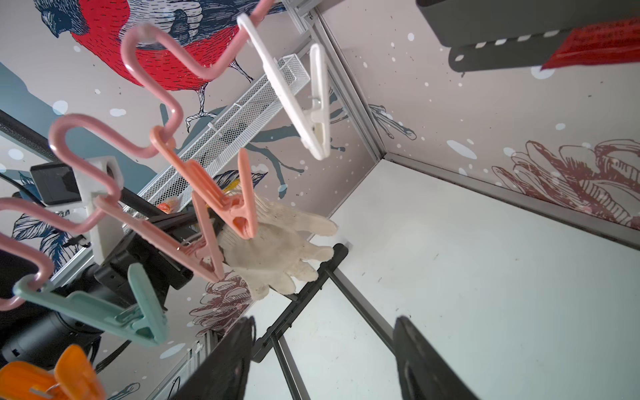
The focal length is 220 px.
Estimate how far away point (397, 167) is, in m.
0.62
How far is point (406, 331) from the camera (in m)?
0.09
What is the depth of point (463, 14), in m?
0.14
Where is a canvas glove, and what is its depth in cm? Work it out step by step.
Location: (267, 259)
Endpoints: (243, 279), (310, 213)
Size in pixels = √((310 - 243)² + (279 - 213)²) = 94 px
Actual size ≈ 11.5 cm
Distance = focal length · actual size / size in pixels = 220 · 11.5 / 94 = 26.9 cm
